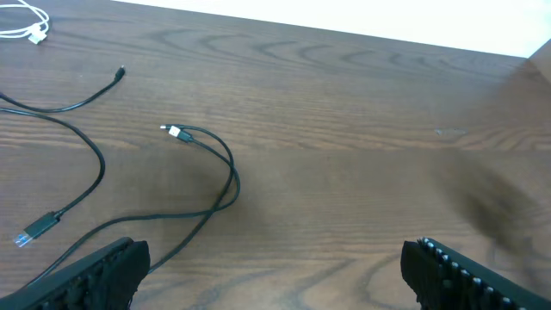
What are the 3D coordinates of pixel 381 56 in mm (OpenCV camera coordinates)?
(251, -238, 671)

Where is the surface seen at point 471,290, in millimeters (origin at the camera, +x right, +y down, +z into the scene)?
(48, 34, 69)

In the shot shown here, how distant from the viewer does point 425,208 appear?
0.458 meters

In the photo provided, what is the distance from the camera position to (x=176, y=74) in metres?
0.481

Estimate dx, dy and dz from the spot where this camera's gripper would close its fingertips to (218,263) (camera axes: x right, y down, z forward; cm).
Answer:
(-7.1, 9.6, 24.1)

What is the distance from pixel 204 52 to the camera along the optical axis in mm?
527

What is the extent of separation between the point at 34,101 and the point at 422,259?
0.503m

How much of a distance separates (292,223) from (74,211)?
10.57 inches

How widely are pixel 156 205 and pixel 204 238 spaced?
0.075 metres

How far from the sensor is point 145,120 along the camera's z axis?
0.416 meters

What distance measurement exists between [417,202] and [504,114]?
416 mm

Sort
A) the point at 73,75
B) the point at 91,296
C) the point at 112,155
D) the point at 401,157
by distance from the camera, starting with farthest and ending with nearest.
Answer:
the point at 401,157, the point at 73,75, the point at 112,155, the point at 91,296

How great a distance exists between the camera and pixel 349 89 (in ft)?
1.881

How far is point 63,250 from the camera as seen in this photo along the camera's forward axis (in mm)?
304

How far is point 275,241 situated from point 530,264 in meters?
0.425

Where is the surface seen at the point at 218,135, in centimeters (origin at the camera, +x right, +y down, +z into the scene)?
(-9.2, -3.0, 43.4)

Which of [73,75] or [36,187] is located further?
[73,75]

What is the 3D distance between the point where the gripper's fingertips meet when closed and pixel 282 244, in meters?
0.285

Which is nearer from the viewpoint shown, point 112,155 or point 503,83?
point 112,155

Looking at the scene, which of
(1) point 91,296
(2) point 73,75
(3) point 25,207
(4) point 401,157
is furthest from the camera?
(4) point 401,157

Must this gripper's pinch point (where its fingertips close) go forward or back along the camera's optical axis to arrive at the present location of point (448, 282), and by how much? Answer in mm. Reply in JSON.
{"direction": "back", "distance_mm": 17}

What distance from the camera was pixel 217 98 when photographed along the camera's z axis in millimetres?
473

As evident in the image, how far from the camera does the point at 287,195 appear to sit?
40.9 cm

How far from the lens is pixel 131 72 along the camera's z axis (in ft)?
1.505

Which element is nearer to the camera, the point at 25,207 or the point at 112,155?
the point at 25,207

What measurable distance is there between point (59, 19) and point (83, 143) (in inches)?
10.72

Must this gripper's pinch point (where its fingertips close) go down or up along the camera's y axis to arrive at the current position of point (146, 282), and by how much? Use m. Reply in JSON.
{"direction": "down", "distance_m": 0.107}
